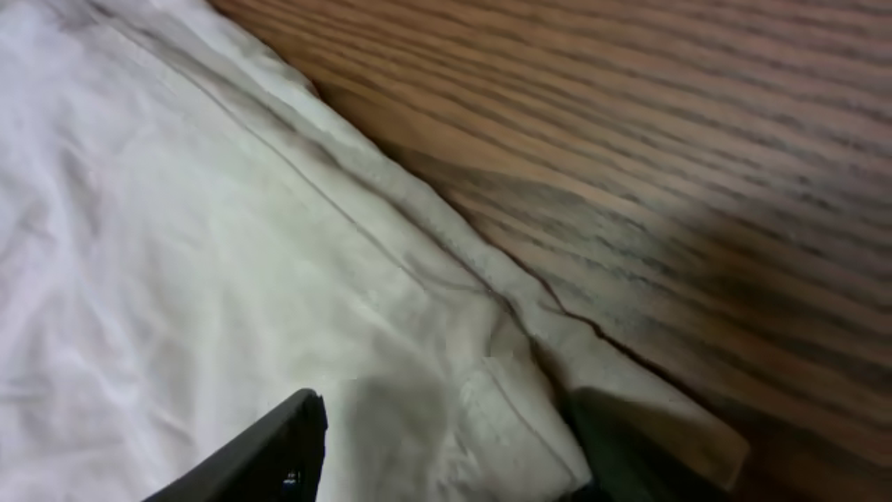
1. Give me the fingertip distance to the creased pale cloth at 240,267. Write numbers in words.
Eighty-eight millimetres.
